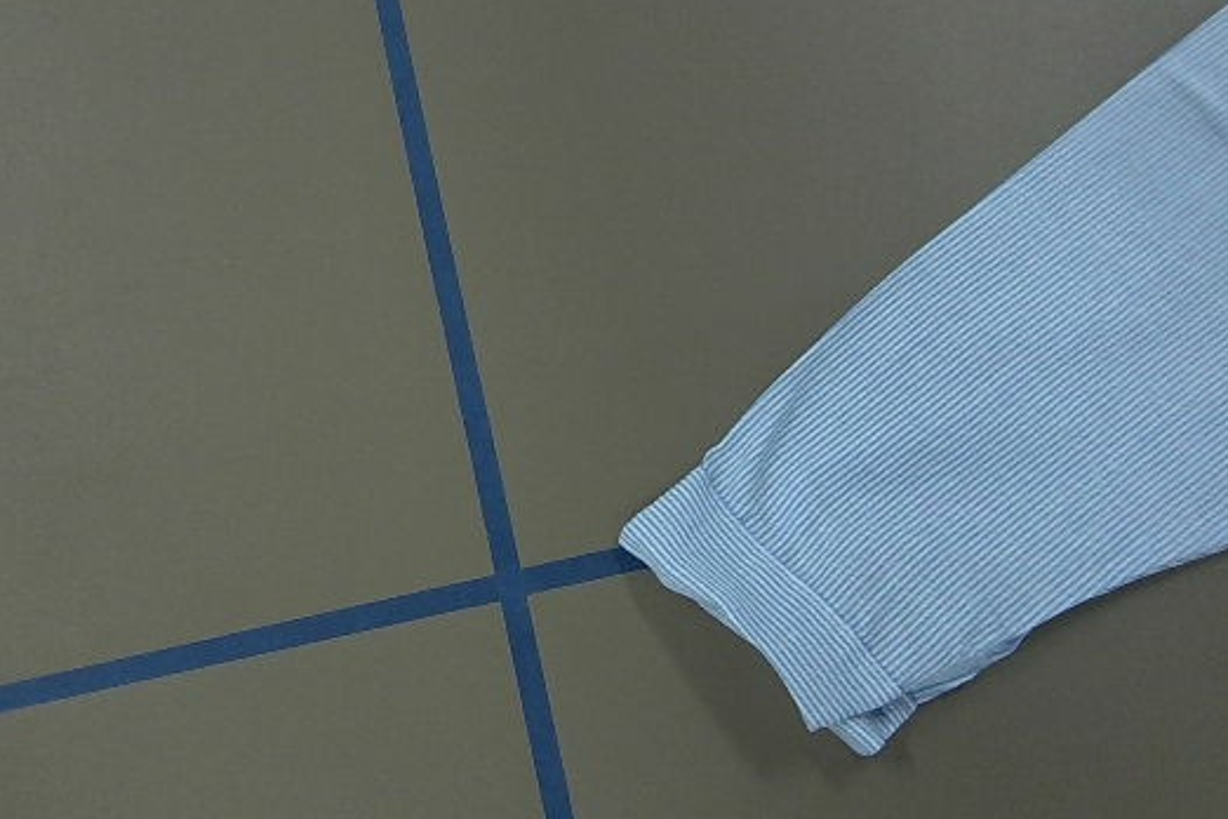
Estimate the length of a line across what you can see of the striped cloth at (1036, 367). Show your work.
True span ~ 14.4 cm
Edges: (935, 241), (1189, 559)
Span in the image = sqrt((1189 - 935)**2 + (559 - 241)**2) = 407 px
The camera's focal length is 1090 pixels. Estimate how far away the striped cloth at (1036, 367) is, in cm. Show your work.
Depth = focal length * true span / span in the image = 1090 * 14.4 / 407 = 38.6 cm
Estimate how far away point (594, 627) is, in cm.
40.3
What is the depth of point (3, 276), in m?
0.451
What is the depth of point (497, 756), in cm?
39.7
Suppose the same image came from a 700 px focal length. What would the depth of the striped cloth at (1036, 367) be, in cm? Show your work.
Depth = focal length * true span / span in the image = 700 * 14.4 / 407 = 24.8 cm
